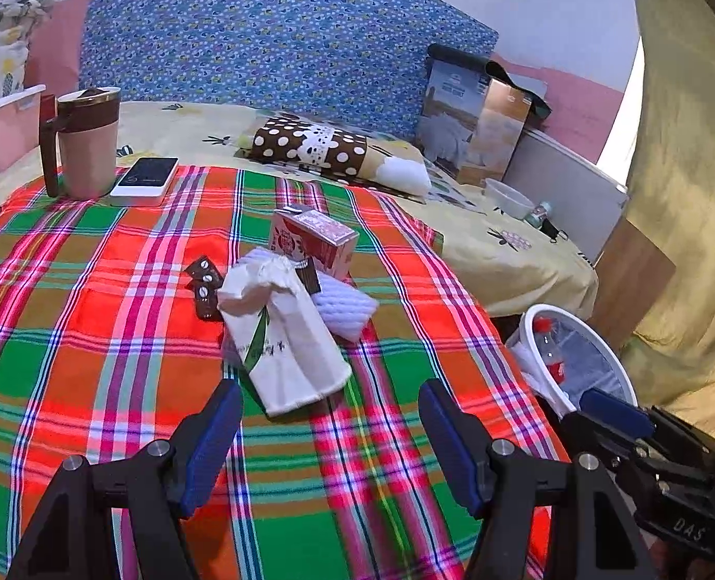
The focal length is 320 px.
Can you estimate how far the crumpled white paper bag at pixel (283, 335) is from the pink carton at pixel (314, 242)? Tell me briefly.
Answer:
Around 106 millimeters.
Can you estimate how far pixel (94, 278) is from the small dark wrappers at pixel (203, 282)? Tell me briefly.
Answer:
Around 101 millimeters.
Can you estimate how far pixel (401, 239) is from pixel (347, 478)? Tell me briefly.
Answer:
Around 297 millimeters.
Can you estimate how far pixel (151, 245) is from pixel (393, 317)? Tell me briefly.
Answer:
Around 230 millimeters.
